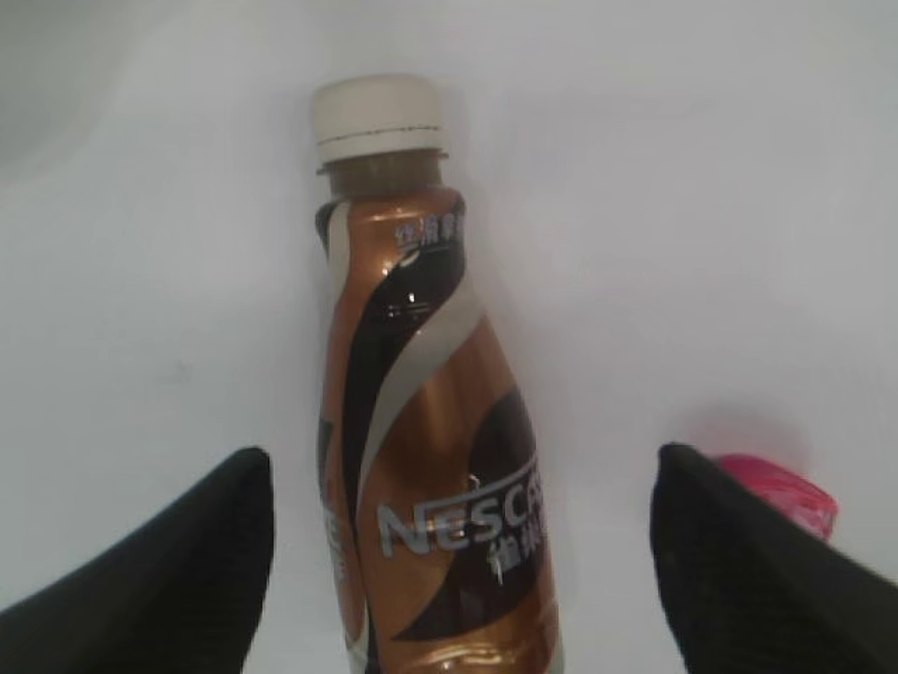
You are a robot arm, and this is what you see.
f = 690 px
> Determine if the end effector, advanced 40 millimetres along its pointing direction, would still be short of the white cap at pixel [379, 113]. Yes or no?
Yes.
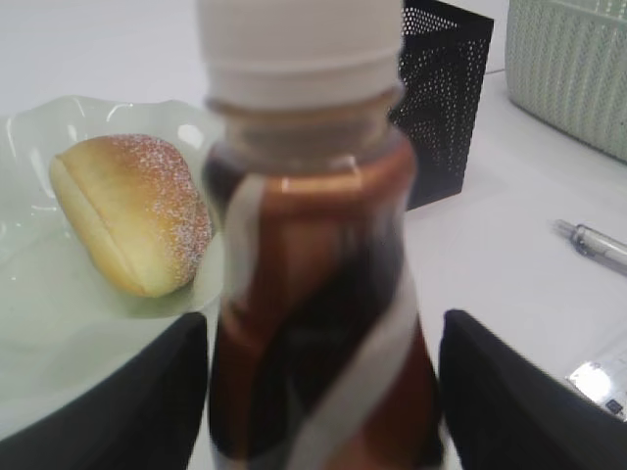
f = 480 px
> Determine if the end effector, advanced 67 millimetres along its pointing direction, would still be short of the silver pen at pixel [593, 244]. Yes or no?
Yes.
